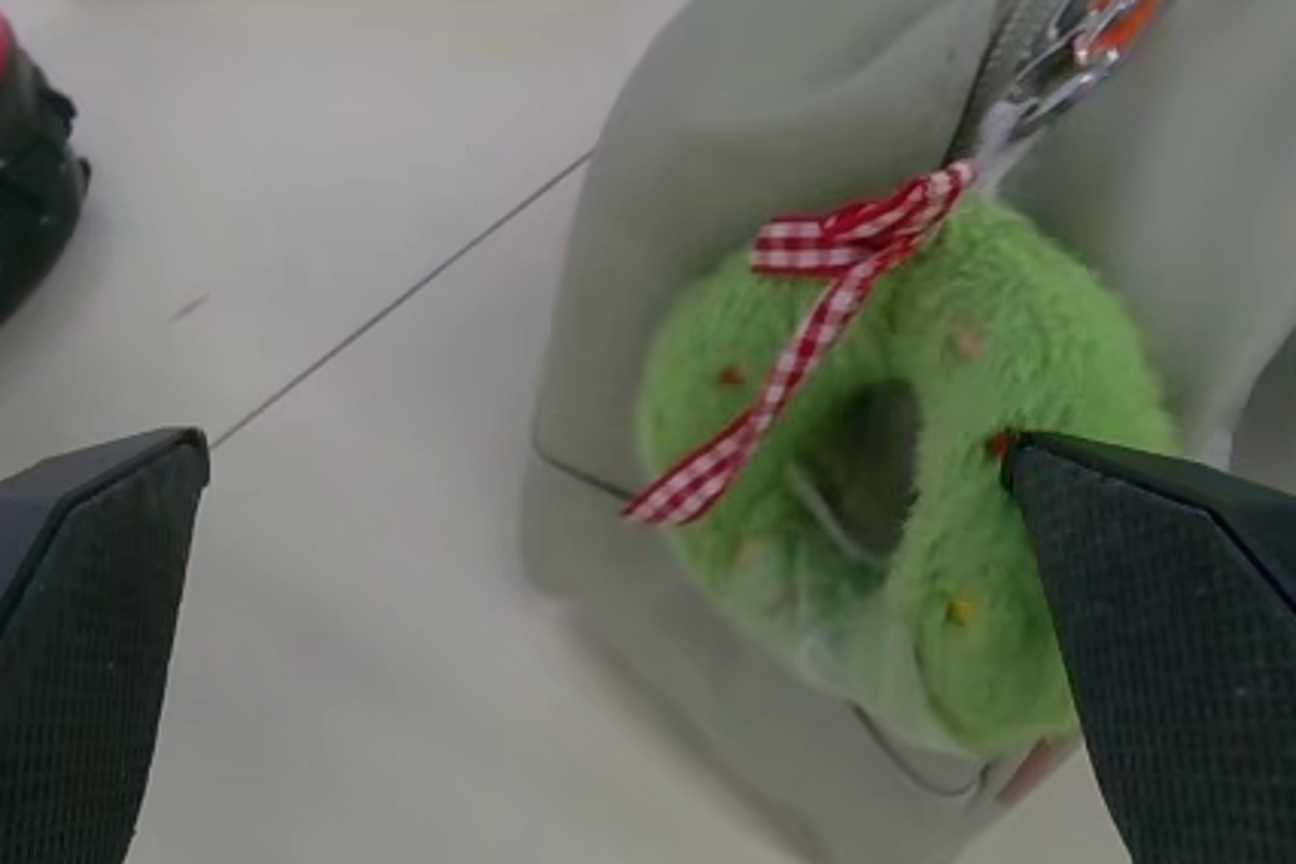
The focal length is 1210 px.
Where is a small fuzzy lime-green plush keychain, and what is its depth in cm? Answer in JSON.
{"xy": [993, 324], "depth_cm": 11.9}
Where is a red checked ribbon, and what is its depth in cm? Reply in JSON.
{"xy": [856, 244], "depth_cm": 12.3}
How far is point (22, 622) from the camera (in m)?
0.068
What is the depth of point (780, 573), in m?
0.143
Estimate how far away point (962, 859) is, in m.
0.223
